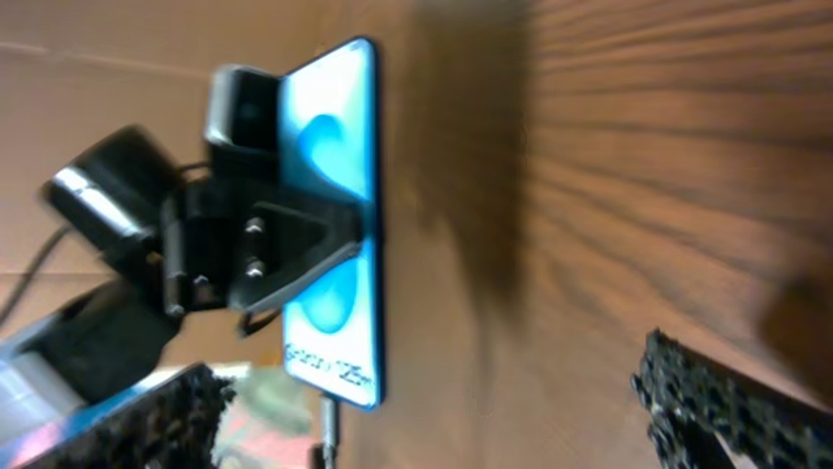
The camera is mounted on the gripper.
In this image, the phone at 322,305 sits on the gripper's left.
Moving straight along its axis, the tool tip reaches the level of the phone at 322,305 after ninety-eight millimetres.
